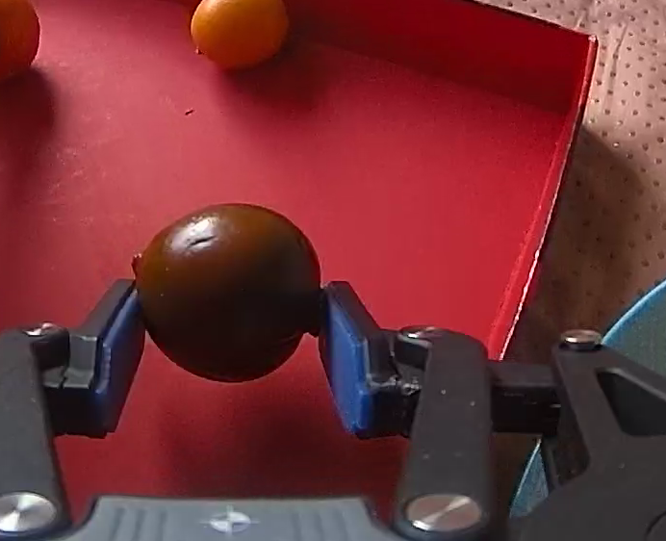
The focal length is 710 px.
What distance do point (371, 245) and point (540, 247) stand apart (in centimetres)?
5.3

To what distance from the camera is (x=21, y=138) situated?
0.228 m

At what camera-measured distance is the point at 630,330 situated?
0.166 metres

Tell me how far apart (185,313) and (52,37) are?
0.181 meters

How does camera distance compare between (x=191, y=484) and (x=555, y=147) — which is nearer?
(x=191, y=484)

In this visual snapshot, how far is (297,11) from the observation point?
24.3 cm

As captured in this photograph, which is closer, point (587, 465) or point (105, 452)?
point (587, 465)

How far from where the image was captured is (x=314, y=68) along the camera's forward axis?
0.241 metres

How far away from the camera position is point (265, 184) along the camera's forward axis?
216 millimetres

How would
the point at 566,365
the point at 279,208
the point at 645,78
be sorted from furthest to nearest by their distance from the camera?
the point at 645,78 > the point at 279,208 > the point at 566,365

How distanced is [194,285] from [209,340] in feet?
0.035

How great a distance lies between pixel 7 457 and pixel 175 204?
0.153 m

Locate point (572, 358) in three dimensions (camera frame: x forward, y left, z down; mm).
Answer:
(96, -33, 13)

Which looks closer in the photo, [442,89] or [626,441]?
[626,441]

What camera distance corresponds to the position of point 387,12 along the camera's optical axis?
23.0 centimetres

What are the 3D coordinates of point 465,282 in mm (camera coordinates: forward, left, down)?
(196, -36, 4)

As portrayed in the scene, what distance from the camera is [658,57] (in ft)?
0.783

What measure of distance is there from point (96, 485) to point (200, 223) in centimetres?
7.9

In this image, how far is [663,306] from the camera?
17.1cm

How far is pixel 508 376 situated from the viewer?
0.098 meters

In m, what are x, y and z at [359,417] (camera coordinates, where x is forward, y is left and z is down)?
(0.103, -0.004, 0.021)

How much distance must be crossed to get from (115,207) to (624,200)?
155mm

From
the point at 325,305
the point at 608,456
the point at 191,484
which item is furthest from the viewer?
the point at 191,484
